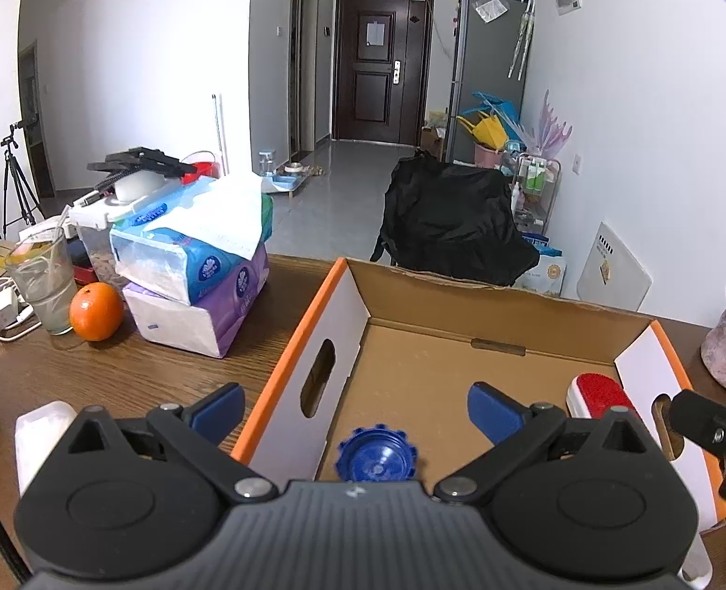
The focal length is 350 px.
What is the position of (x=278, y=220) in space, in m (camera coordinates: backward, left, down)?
(-2.274, 0.563, -0.503)

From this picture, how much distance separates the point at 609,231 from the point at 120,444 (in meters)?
1.432

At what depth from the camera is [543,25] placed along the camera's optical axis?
1608mm

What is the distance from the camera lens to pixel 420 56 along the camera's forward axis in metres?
3.527

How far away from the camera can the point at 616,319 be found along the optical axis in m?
0.281

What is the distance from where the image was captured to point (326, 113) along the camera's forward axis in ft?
12.940

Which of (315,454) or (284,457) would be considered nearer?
(284,457)

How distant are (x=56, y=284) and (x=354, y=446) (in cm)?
36.7

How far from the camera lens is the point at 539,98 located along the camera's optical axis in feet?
6.116

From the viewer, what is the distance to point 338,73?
3797 millimetres

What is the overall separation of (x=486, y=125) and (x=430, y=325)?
88.62 inches

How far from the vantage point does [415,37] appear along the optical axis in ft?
11.114

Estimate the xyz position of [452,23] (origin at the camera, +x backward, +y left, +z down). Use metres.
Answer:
(-3.176, -1.085, -3.264)

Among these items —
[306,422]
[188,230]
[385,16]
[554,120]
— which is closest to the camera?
[306,422]

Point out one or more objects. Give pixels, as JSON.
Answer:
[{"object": "glass", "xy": [43, 280]}]

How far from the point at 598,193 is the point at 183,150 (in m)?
2.810

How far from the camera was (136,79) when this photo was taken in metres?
2.025

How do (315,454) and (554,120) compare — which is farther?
(554,120)
